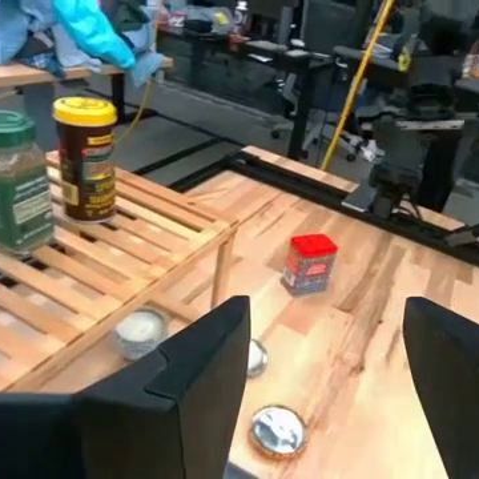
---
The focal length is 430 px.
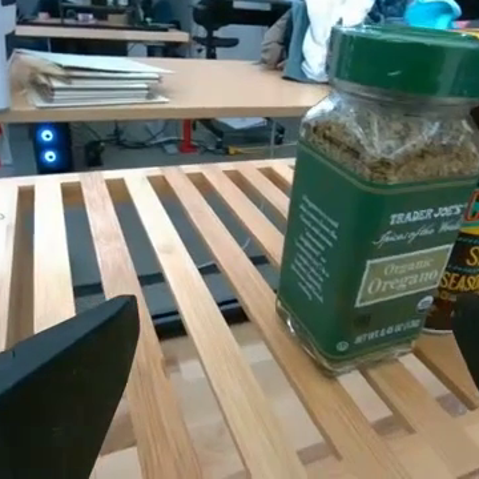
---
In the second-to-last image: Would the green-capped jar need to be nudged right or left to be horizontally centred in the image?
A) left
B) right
B)
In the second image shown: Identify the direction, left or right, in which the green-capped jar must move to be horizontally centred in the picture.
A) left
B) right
A)
